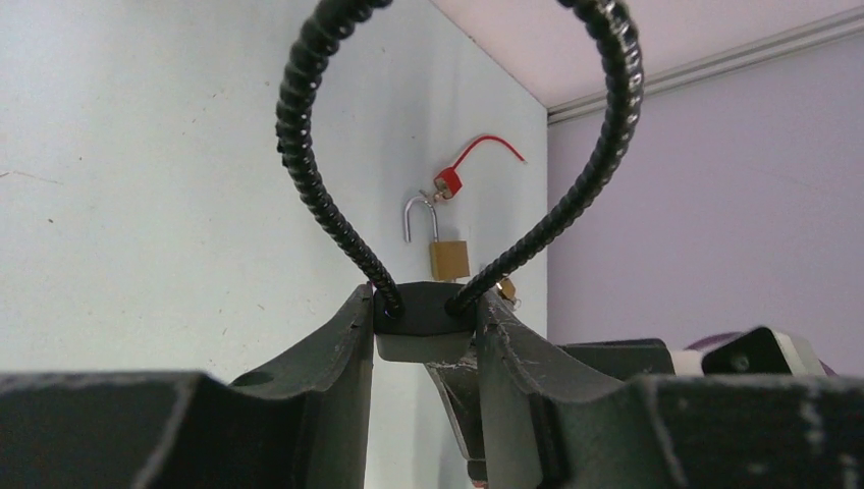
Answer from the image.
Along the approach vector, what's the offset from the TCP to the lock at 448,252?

283 millimeters

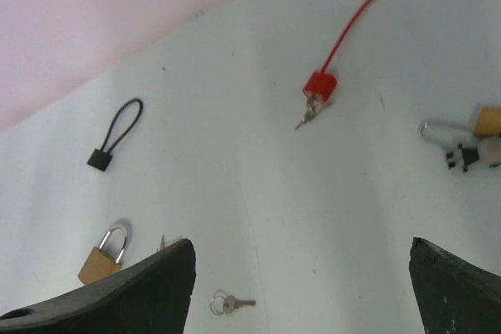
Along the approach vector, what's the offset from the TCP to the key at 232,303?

97 millimeters

